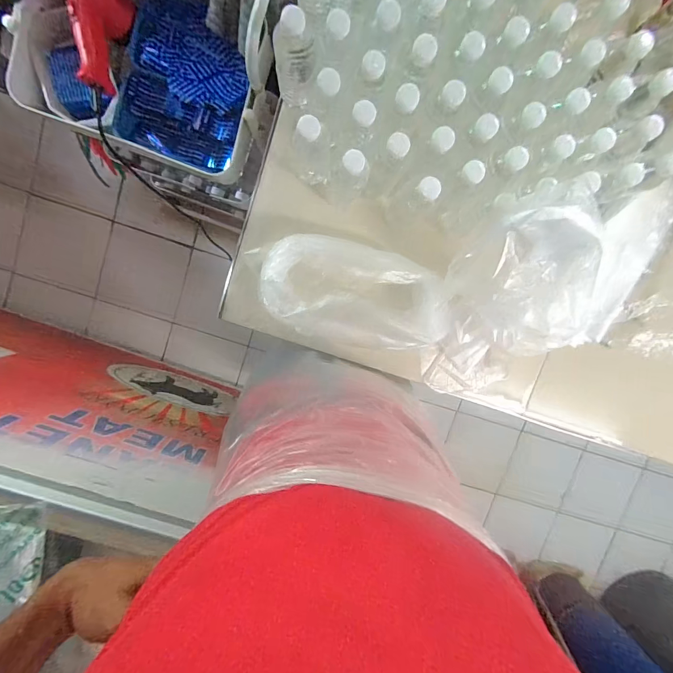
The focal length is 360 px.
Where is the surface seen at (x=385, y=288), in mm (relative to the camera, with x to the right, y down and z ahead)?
(85, -83, 625)

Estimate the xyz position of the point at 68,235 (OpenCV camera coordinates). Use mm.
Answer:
(-1060, -401, 1423)

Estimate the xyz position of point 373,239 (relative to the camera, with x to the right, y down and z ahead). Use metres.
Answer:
(0.067, -0.175, 0.646)

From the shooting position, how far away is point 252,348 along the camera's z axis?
1.476 m

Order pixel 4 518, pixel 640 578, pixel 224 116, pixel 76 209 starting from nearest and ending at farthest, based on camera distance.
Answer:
1. pixel 4 518
2. pixel 224 116
3. pixel 76 209
4. pixel 640 578

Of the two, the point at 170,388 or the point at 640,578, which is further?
the point at 640,578

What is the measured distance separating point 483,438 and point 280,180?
4.873ft

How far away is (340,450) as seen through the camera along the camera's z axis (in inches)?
12.91

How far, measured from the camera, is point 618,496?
170.0 centimetres

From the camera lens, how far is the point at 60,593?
29.5cm

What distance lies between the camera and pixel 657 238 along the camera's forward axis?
2.066 feet

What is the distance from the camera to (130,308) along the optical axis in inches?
57.48

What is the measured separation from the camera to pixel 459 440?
1659 millimetres

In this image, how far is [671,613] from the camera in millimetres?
1499

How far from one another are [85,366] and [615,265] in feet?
4.355

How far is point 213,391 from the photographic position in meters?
1.295

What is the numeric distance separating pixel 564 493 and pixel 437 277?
1.683 meters

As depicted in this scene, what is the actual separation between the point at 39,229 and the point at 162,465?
4.043 ft

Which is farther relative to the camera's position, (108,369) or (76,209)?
(76,209)

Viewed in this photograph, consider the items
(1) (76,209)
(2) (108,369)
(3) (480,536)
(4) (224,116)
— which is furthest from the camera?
(1) (76,209)

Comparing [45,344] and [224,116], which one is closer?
[224,116]

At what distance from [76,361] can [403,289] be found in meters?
1.018

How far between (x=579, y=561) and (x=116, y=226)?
8.288 ft
